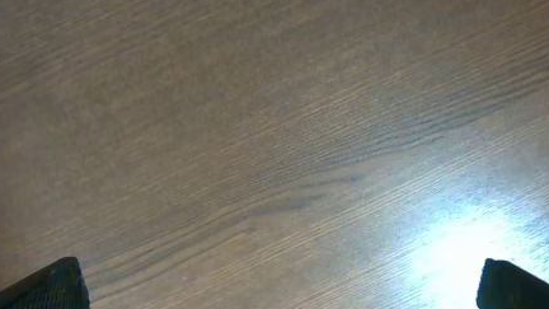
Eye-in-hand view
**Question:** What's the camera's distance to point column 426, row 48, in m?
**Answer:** 0.335 m

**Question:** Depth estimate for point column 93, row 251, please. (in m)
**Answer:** 0.335 m

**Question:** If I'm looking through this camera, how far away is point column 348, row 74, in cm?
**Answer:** 33.3 cm

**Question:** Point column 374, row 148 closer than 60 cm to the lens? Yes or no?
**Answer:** yes

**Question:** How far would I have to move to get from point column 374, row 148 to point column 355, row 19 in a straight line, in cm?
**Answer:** 10.7 cm

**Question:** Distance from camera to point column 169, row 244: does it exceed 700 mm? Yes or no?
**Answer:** no

